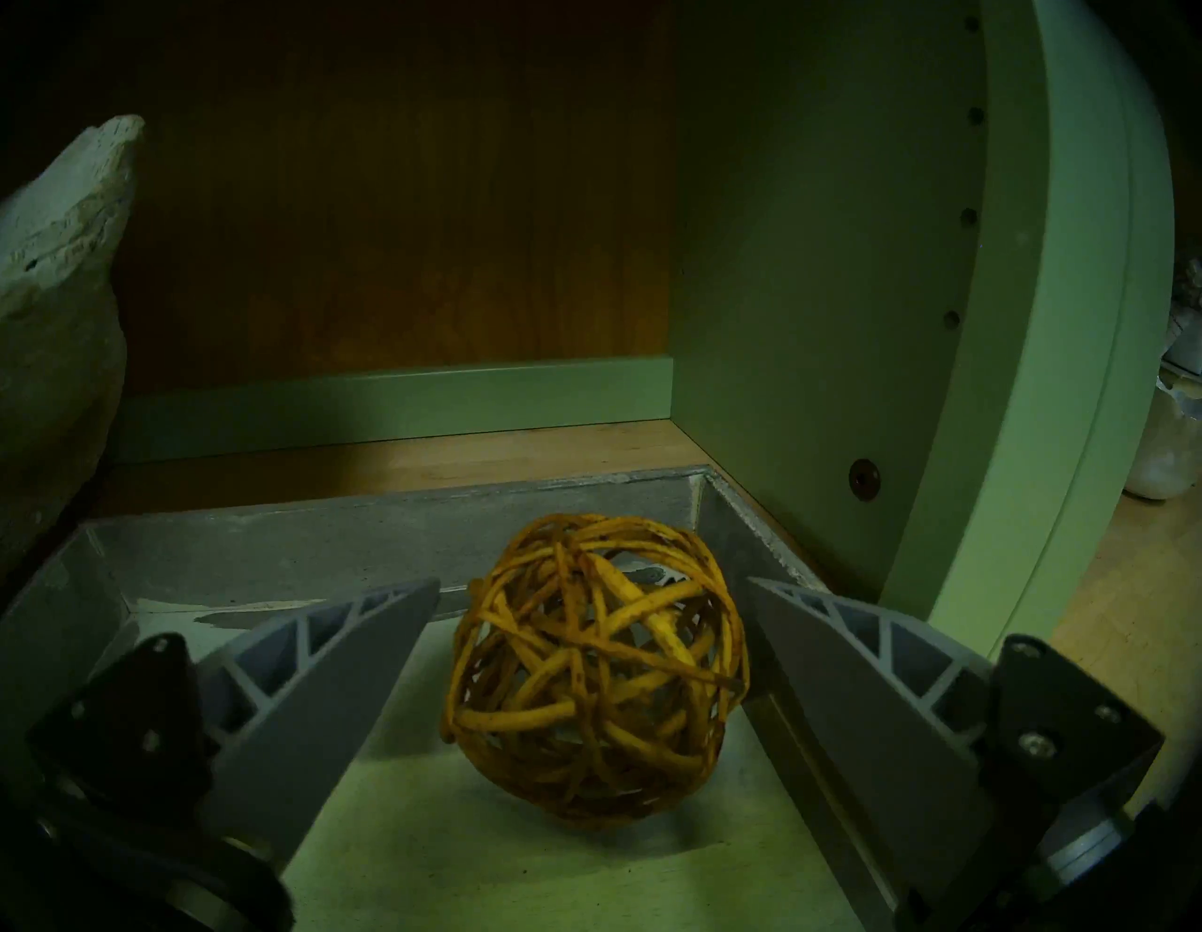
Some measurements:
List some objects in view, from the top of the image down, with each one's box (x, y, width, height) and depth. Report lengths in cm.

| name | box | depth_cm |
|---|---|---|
| gray metal tray | [0, 467, 894, 463] | 10.4 |
| yellow wicker ball | [441, 515, 308, 312] | 7.9 |

